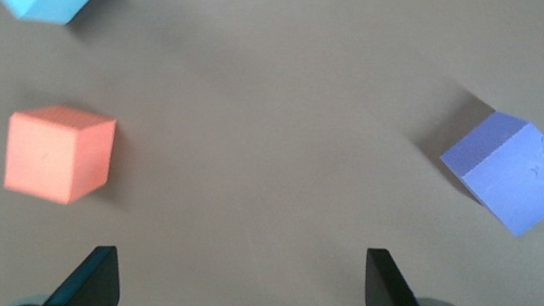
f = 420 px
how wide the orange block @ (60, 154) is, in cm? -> 8.4 centimetres
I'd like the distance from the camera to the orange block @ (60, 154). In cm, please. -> 33.5 centimetres
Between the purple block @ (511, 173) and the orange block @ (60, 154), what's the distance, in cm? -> 34.0 centimetres
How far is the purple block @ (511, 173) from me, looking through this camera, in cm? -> 29.2 centimetres
